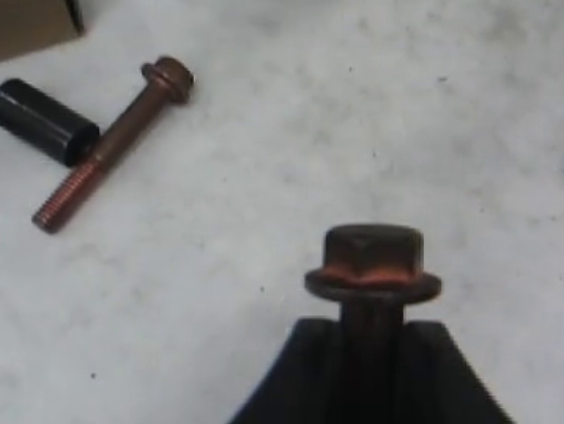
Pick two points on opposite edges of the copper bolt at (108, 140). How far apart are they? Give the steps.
Physical span: about 7.3 cm
Edge pixels: (33, 216), (184, 65)
Apparent span = sqrt((184 - 33)^2 + (216 - 65)^2) = 214 px
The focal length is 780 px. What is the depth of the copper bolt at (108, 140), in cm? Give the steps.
Distance = focal length * physical span / apparent span = 780 * 7.3 / 214 = 26.6 cm
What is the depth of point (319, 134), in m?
0.290
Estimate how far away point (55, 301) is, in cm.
25.3
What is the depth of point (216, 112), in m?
0.291
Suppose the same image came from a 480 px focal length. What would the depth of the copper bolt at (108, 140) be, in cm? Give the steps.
Distance = focal length * physical span / apparent span = 480 * 7.3 / 214 = 16.4 cm
